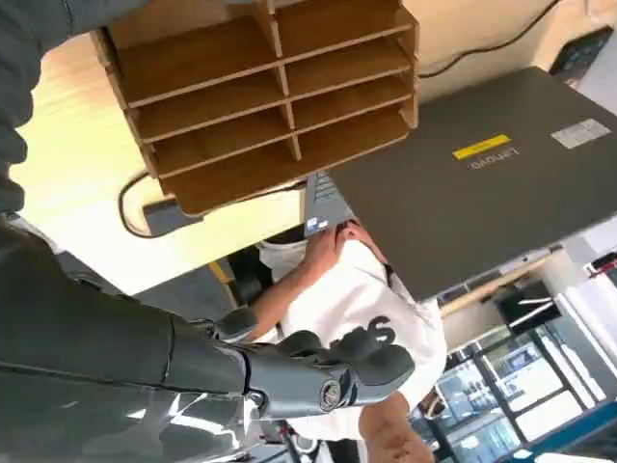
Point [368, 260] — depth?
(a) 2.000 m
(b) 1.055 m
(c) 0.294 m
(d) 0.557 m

(b) 1.055 m

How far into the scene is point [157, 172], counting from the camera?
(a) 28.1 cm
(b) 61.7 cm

(a) 28.1 cm

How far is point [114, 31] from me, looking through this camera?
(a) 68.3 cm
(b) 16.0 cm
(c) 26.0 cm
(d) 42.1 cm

(c) 26.0 cm

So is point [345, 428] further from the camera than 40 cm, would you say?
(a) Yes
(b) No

(a) Yes

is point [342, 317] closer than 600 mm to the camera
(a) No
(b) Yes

(a) No

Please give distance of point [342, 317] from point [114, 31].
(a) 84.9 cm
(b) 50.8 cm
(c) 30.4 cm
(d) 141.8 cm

(a) 84.9 cm

